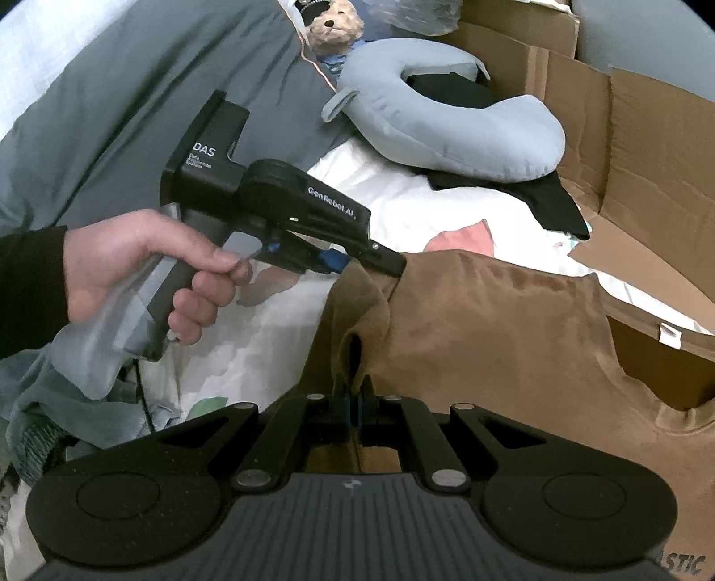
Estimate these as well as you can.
Which sits in front relative to the camera, the teddy bear seen at (330, 22) or the grey-green blanket seen at (111, 111)? Answer in a sentence. The grey-green blanket is closer.
What distance is there between the brown T-shirt seen at (491, 330) and point (551, 372)? [centimetres] Tell me briefly. approx 5.7 cm
please estimate depth for the white printed bedsheet seen at (250, 339)
[centimetres] Tell me briefly. Somewhere near 30.0 cm.
Point (193, 150) vs the light blue neck pillow seen at (469, 133): is the first one farther from the camera? Answer yes or no. no
Find the depth of the brown T-shirt seen at (491, 330). [centimetres] Tell me briefly. Maybe 23.9 cm.
How far would I have to move to get from the light blue neck pillow seen at (469, 133) to the white printed bedsheet seen at (250, 339) in a straight line? [centimetres] Tell me briefly. Around 29.0 cm.
